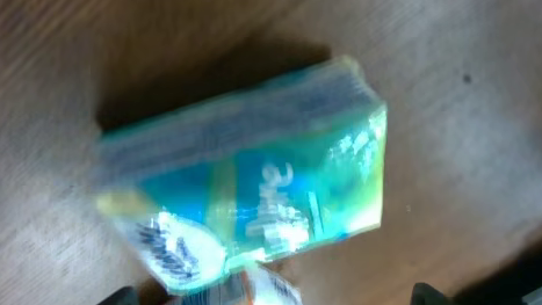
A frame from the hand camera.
[INFO] camera range to the spot at pixel (344,111): 9.1 cm
[INFO] foreground pick, the spot at pixel (170,79) vs the spot at pixel (400,132): The spot at pixel (170,79)
[INFO] lens-to-spot at pixel (60,5) distance: 8.3 cm
